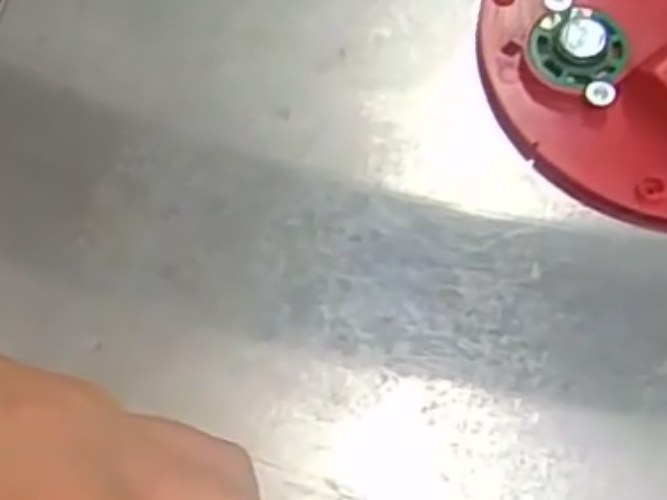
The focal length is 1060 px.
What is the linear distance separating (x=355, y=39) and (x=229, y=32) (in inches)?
1.58

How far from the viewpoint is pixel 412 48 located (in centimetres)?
33.5

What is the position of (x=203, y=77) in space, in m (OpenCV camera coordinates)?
(-0.041, -0.054, 0.336)

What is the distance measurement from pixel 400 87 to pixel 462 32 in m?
0.027

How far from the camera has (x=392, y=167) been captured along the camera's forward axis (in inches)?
12.45

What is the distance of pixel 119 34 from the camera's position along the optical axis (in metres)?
0.341

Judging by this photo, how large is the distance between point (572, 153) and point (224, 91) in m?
0.108

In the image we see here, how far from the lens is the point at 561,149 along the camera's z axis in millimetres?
315

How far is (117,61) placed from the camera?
0.339 meters

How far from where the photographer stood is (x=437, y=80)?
0.328 m

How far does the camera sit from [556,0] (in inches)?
12.71

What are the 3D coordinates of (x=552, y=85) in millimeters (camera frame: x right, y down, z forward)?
(64, -48, 317)

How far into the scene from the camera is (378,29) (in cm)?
33.7

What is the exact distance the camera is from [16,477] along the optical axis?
0.201 m

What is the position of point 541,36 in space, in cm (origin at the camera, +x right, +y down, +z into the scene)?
(6.2, -6.3, 32.0)

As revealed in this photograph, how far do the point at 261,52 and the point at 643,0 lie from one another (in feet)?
0.396
